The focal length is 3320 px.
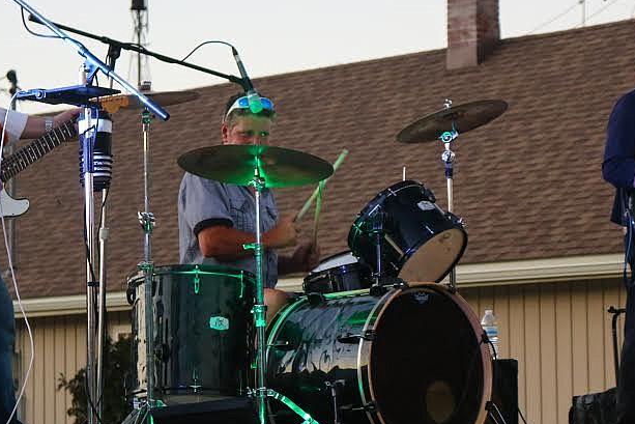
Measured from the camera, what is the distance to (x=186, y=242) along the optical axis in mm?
15666

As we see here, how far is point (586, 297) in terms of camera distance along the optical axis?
32.8 meters

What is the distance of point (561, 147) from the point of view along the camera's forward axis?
35.6m

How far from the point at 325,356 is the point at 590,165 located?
20951 millimetres

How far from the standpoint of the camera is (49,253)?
42.7 metres

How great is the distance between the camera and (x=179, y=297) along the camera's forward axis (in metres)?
14.0

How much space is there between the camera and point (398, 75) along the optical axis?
42.9m

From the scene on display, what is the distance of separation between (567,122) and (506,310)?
3297 millimetres

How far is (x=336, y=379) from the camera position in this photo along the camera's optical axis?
13.5 metres

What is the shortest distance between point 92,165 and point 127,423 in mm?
1580

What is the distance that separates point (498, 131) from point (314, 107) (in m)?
6.12

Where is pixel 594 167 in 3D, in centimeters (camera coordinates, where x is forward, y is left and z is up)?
(3424, -286, 46)

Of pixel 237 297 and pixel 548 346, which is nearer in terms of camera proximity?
pixel 237 297

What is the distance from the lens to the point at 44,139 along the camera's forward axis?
12856 mm

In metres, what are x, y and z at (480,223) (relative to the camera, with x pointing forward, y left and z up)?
(34.49, -1.69, -0.12)

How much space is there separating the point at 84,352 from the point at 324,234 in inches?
218

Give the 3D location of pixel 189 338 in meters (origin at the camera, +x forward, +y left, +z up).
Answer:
(13.94, 0.54, -0.53)

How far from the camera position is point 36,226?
44.7 m

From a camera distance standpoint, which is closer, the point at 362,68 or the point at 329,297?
the point at 329,297

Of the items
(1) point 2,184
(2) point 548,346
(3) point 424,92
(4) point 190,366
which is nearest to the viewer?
(1) point 2,184

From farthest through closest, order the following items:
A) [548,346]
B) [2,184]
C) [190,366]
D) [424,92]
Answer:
1. [424,92]
2. [548,346]
3. [190,366]
4. [2,184]

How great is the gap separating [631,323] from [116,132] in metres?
32.8

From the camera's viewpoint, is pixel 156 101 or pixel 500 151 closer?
pixel 156 101
